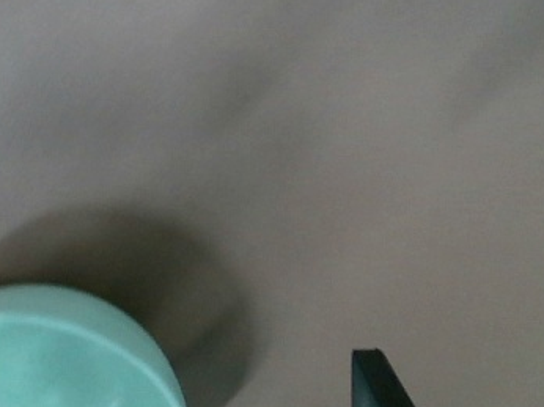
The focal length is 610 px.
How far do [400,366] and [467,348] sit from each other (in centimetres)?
3.3

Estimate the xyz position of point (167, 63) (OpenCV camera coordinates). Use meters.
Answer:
(-0.041, -0.055, 0.232)

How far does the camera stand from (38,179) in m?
0.25

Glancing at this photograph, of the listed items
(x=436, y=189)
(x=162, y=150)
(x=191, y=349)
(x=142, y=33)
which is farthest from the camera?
(x=191, y=349)

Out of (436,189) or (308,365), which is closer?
(436,189)

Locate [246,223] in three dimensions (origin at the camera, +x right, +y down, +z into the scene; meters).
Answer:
(-0.012, 0.008, 0.266)

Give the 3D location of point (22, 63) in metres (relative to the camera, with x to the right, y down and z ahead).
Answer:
(-0.097, -0.054, 0.225)

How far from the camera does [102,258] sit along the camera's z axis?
0.870 ft

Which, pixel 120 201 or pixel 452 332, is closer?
pixel 120 201

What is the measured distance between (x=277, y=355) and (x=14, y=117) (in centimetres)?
16.2

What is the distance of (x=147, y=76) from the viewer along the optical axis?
0.764 ft

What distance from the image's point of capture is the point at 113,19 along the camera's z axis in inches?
8.74

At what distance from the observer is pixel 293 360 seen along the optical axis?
29.9 cm

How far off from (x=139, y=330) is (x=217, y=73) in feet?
0.36

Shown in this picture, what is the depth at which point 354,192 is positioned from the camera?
10.41 inches

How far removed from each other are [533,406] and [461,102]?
0.17 m

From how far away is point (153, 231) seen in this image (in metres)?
0.26

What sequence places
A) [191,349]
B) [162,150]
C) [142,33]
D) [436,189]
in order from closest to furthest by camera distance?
[142,33] → [162,150] → [436,189] → [191,349]

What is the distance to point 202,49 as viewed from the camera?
231 mm

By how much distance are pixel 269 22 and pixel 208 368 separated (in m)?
0.16

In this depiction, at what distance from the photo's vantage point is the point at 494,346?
1.004ft

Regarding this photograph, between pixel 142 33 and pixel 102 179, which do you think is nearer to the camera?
pixel 142 33

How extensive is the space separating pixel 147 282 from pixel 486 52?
172 millimetres
